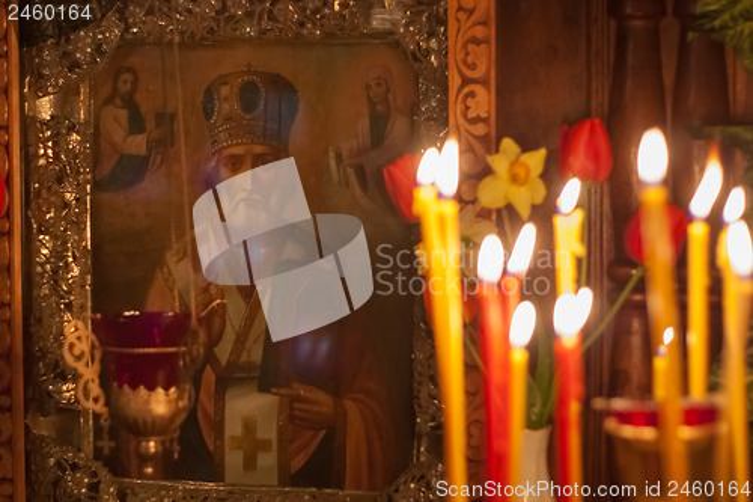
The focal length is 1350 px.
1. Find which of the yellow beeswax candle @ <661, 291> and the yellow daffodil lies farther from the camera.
The yellow daffodil
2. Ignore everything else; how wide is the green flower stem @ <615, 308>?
About 0.006 m
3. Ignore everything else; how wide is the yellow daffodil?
About 0.057 m
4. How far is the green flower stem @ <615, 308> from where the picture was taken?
About 1.124 m
